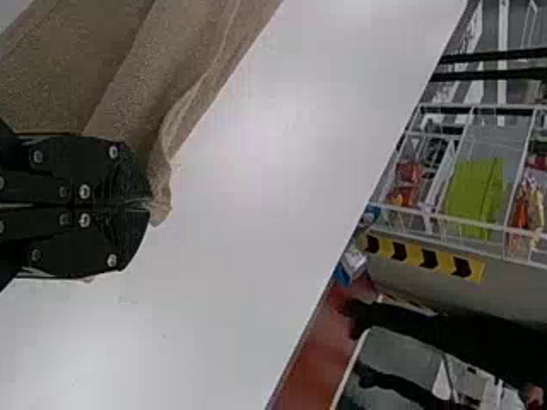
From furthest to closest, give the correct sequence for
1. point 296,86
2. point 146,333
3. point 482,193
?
point 482,193 > point 296,86 > point 146,333

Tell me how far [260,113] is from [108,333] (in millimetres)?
268

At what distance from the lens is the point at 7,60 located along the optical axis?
0.224 metres

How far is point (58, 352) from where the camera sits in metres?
0.287

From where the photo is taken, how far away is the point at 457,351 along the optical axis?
2.378m

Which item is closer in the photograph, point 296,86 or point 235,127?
point 235,127

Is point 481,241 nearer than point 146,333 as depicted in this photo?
No

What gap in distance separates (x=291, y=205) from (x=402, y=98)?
0.390 meters

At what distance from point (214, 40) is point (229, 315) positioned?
0.972ft

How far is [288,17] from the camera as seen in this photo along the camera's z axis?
0.426 m

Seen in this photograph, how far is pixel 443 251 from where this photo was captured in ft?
7.258

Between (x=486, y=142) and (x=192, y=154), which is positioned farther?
(x=486, y=142)

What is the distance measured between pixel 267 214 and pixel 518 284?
2.132 meters

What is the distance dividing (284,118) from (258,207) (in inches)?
4.46

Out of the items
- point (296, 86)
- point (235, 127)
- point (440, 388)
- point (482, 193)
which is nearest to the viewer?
point (235, 127)

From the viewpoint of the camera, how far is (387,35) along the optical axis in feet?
2.072

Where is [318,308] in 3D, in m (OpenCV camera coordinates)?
(0.286, 0.655, 2.352)

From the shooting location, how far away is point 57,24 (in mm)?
242

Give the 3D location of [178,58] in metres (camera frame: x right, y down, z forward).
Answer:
(-0.073, -0.113, 0.285)

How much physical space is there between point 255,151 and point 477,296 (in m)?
2.411

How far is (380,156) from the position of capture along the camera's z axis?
69.1 cm

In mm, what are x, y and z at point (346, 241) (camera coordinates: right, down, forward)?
(125, 63, 639)

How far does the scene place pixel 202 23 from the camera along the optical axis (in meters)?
0.300
